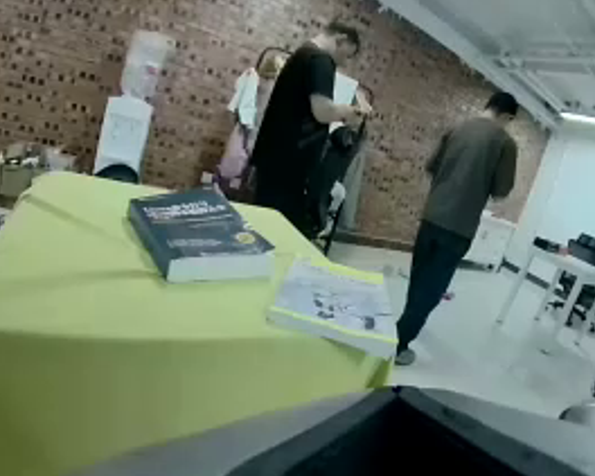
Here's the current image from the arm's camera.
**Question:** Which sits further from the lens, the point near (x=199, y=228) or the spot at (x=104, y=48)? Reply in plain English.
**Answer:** The spot at (x=104, y=48).

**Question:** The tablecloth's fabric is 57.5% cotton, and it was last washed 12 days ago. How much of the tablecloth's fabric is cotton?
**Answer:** The tablecloth's fabric is 57.5% cotton.

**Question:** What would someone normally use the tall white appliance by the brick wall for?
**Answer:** Dispensing drinking water

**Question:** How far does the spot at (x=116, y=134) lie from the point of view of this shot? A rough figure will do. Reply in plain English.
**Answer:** Approximately 8 ft.

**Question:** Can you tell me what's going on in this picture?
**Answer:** Two people stand in a room with a brick wall, behind a table with a yellow-green cloth and two books on it.

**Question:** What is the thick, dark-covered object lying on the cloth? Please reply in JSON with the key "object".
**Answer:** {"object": "book"}

